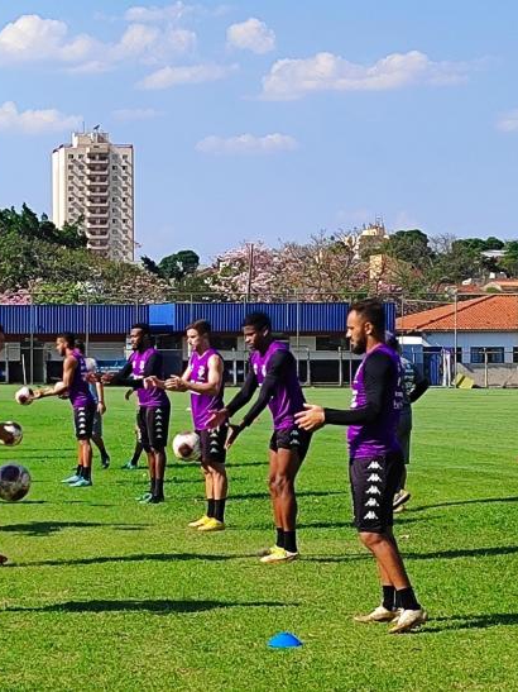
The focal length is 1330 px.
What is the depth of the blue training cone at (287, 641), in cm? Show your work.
Opposite edges: (267, 642), (302, 642)
Real size ≈ 21.8 cm
Size in pixels = 302 - 267 = 35 px
Distance from the camera = focal length * real size / size in pixels = 1330 * 21.8 / 35 = 828.4 cm
